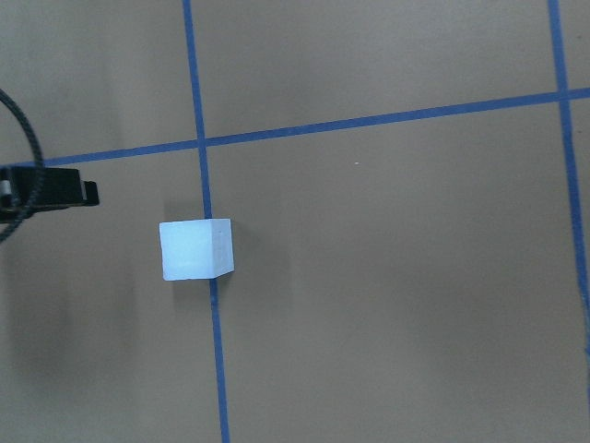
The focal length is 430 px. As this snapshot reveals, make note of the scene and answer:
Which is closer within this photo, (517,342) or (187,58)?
(517,342)

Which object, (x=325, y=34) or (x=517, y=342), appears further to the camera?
(x=325, y=34)

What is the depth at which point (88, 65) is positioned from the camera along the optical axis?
523 millimetres

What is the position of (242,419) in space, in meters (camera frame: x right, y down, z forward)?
(-0.060, 0.229, 0.487)

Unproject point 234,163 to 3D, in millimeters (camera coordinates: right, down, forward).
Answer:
(-70, -64, 489)

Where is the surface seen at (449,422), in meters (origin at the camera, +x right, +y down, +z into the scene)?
(0.162, 0.212, 0.445)

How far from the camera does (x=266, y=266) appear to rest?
0.482 m

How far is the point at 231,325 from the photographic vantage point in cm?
49.0

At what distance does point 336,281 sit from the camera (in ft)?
1.534

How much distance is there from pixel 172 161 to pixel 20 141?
0.213 metres

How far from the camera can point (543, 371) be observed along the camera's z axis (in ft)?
1.407

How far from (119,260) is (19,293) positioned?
0.485ft

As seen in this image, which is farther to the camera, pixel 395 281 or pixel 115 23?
pixel 115 23

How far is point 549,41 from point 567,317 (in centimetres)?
27.9

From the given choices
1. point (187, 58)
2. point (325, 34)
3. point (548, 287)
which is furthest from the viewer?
point (187, 58)

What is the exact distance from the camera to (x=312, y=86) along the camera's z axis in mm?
472

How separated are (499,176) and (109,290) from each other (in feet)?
1.518

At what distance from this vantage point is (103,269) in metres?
0.520

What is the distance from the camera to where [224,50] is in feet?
1.609

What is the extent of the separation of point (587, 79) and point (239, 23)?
371mm

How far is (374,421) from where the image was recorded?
0.460 m

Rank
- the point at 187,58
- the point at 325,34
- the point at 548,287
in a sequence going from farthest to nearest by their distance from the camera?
the point at 187,58
the point at 325,34
the point at 548,287

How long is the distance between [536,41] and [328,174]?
248 millimetres
